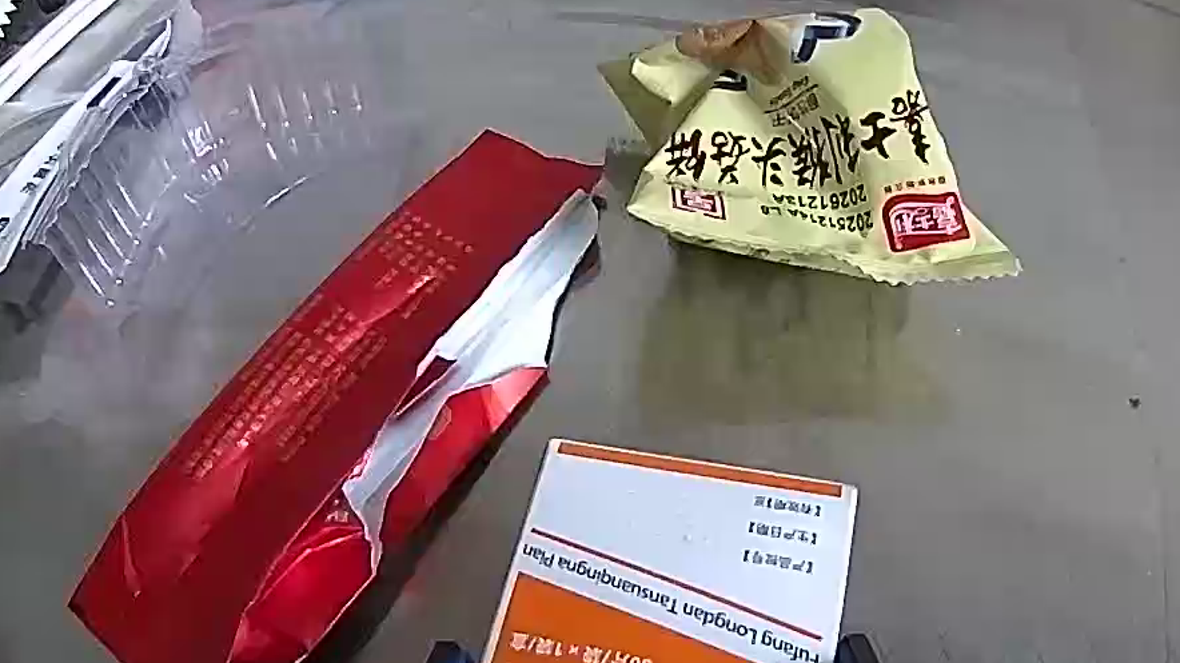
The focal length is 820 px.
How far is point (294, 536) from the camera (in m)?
0.119
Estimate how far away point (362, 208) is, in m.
0.185
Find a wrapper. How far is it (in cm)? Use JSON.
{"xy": [797, 140], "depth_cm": 15.9}
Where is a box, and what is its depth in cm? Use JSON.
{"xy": [664, 640], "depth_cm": 11.1}
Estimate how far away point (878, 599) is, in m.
0.133
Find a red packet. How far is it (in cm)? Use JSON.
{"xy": [330, 442], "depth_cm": 13.5}
